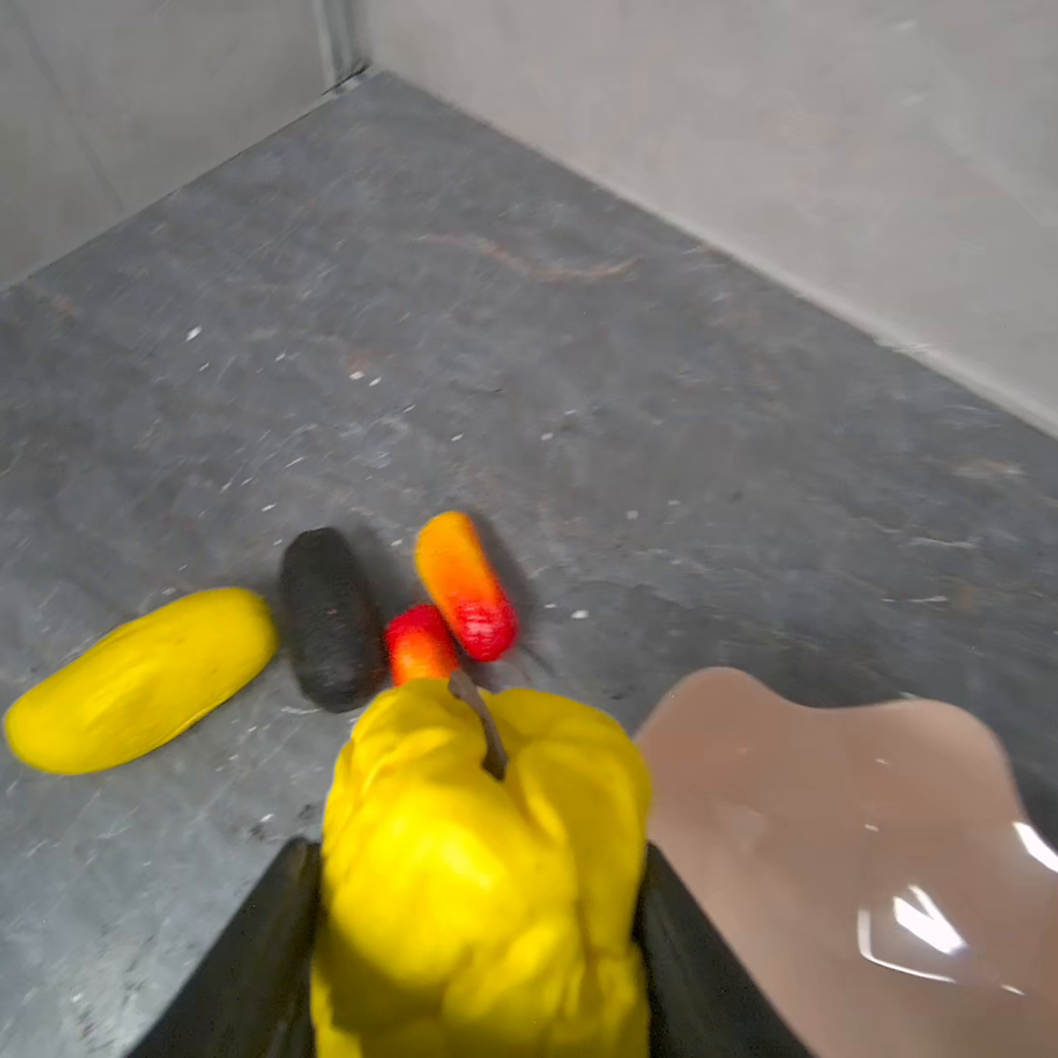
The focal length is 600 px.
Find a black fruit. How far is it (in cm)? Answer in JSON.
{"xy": [333, 626], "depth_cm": 29.3}
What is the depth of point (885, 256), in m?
0.390
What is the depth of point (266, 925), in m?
0.062
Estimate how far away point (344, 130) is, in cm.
54.9
